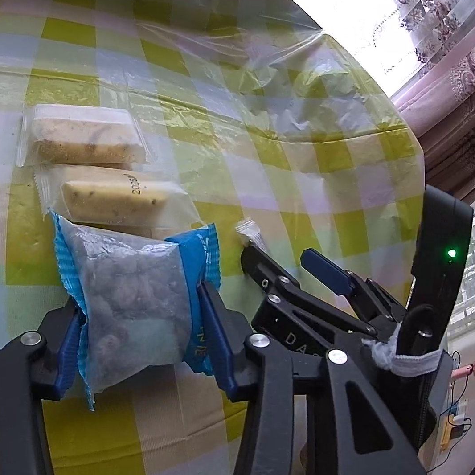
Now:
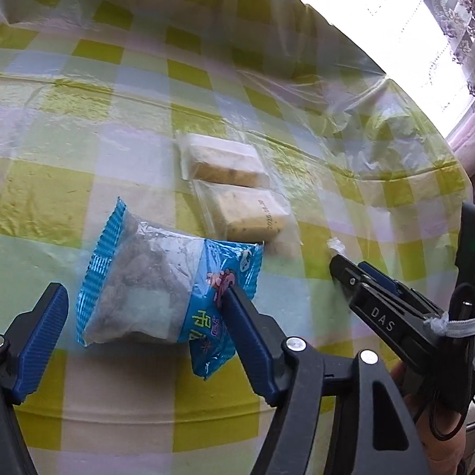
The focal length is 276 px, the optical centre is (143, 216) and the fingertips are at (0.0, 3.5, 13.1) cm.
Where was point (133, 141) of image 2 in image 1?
out of view
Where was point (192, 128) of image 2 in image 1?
[52, 96]
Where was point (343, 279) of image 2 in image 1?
[256, 278]
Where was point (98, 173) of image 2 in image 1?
out of view
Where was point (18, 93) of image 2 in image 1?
out of view
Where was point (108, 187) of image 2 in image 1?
out of view
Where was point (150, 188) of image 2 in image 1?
out of view
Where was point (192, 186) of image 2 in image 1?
[35, 174]
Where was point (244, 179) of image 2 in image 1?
[108, 154]
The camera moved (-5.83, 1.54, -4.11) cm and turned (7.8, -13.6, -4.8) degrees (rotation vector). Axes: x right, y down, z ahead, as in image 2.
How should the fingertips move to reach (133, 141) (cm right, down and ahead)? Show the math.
Same point in image 1: out of view, so can't triangulate
Depth by eye ≈ 20.7 cm
Right of the camera ≈ -0.7 cm
Down from the camera ≈ -5.8 cm
Offset = (right, down, depth) − fingertips = (-0.7, -5.8, 20.7) − (0.0, 3.5, 13.1) = (-0.7, -9.3, 7.6) cm
Would the fingertips close on that exact spot? no
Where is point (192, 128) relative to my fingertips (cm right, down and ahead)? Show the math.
Same point in image 1: (52, 96)
Lens distortion: too large to triangulate
Depth by eye ≈ 23.7 cm
Right of the camera ≈ 4.4 cm
Down from the camera ≈ -7.9 cm
Offset = (right, down, depth) − fingertips = (4.4, -7.9, 23.7) − (0.0, 3.5, 13.1) = (4.4, -11.4, 10.6) cm
Would the fingertips close on that exact spot? no
